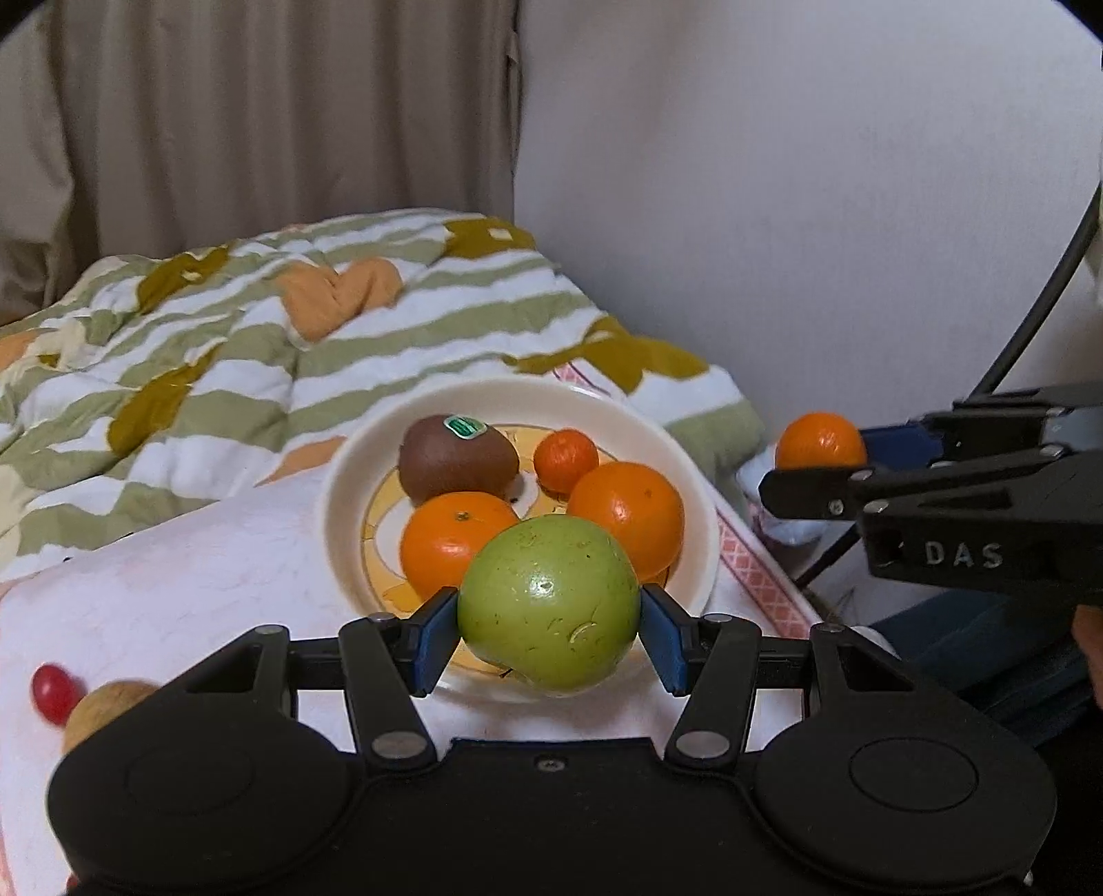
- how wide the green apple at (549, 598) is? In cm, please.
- 4.8 cm or so.
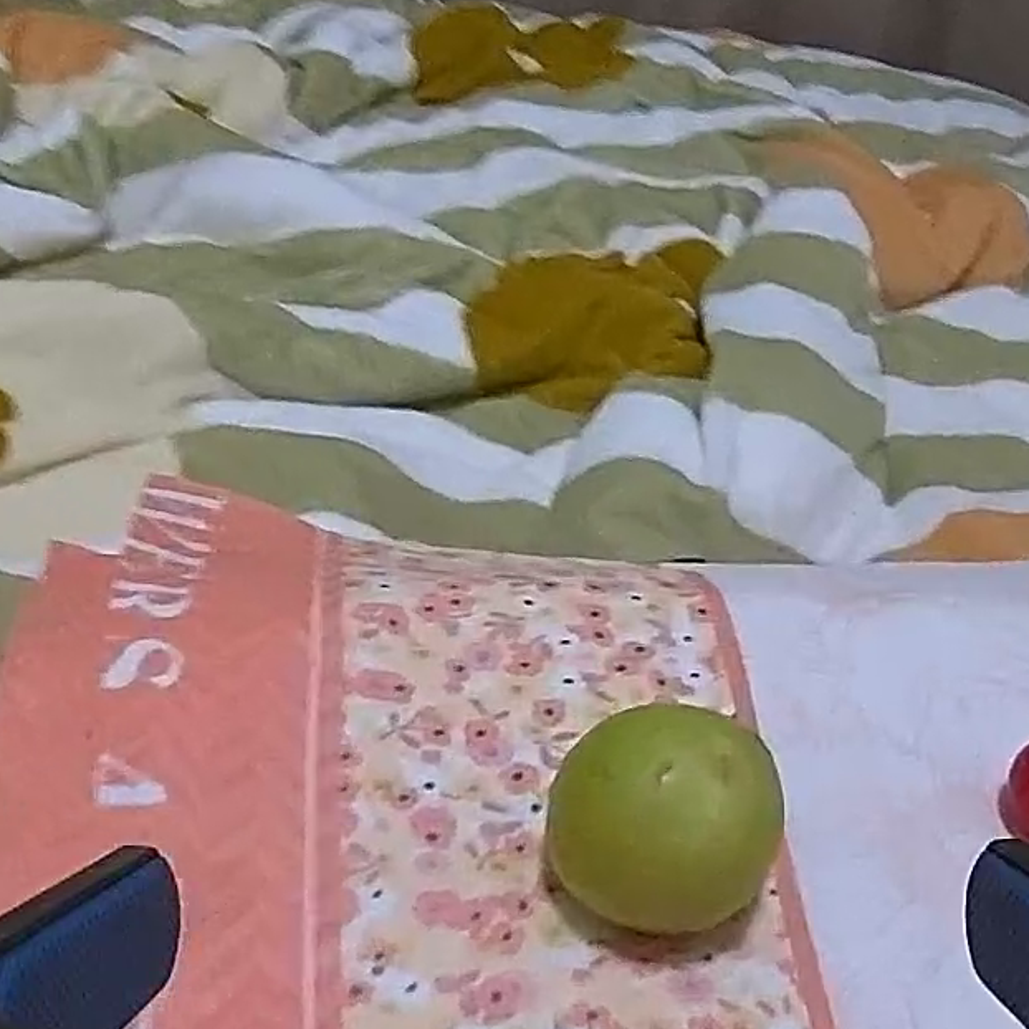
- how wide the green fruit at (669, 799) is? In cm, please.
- 5.1 cm or so.
